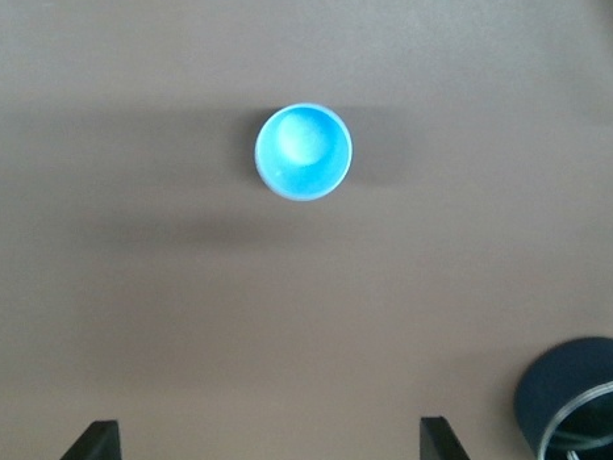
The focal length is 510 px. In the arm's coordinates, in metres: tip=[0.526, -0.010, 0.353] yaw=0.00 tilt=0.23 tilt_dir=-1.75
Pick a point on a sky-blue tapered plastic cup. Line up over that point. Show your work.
Sky-blue tapered plastic cup: pixel (304, 145)
Where the gripper would land: (303, 195)
Offset right in the image ≈ 0.000 m
Offset up in the image ≈ 0.037 m
Image right, in the arm's axes = (cos(yaw), sin(yaw)) = (cos(0.00), sin(0.00)) = (1.000, 0.000)
Image up, in the arm's axes = (-sin(yaw), cos(yaw)) = (0.000, 1.000)
Move = offset right × image right + offset up × image up = 0.000 × (1.000, 0.000) + 0.037 × (0.000, 1.000) = (0.000, 0.037) m
New position = tip + move = (0.526, -0.010) + (0.000, 0.037) = (0.526, 0.027) m
Distance to move = √(0.000² + 0.037²) = 0.037 m
Lined up to begin with (within 0.02 m)? 0.037 ≥ 0.02, so no
